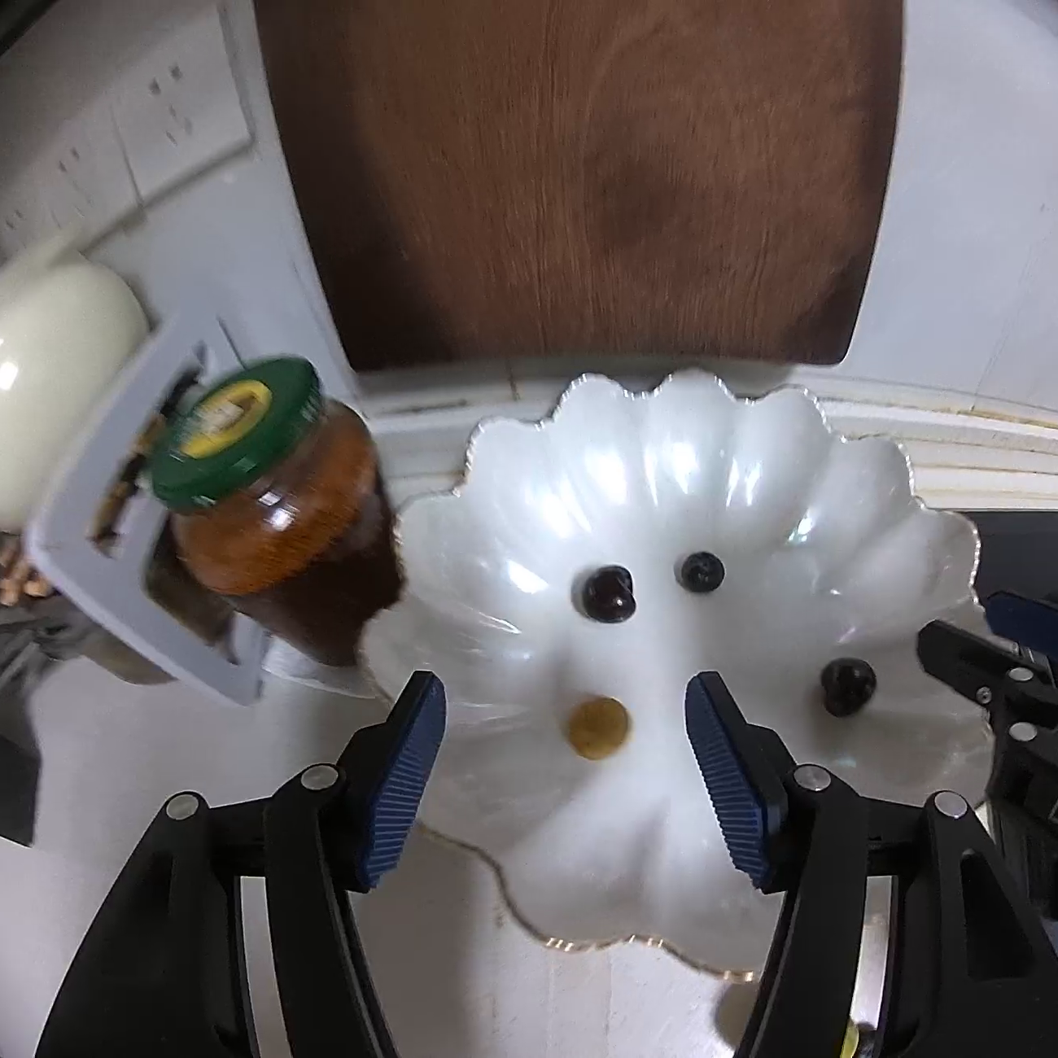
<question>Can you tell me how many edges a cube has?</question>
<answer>A cube has twelve edges.</answer>
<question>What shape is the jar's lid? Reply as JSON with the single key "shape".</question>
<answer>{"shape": "round"}</answer>
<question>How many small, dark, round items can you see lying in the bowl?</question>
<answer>Three dark items</answer>
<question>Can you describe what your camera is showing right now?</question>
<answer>A gripper with blue-padded fingers is held over a pale, wavy-edged bowl containing a few small round items, with a green-lidded jar and a brown wooden board nearby.</answer>
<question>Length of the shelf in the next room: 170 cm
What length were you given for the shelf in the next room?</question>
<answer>The shelf in the next room is 170 cm long.</answer>
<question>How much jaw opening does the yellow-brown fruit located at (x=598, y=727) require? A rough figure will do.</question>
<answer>About 3 centimeters.</answer>
